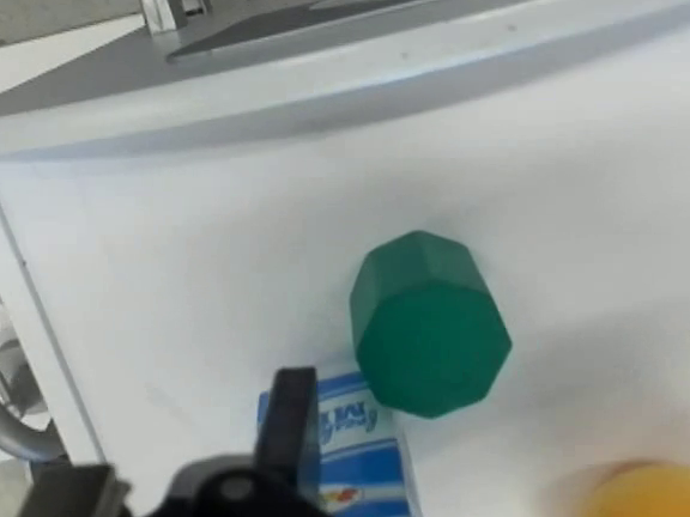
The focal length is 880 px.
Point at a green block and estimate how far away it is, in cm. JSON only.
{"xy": [431, 335], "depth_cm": 22.2}
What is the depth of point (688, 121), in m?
0.245
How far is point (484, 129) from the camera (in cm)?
24.2
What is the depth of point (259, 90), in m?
0.194
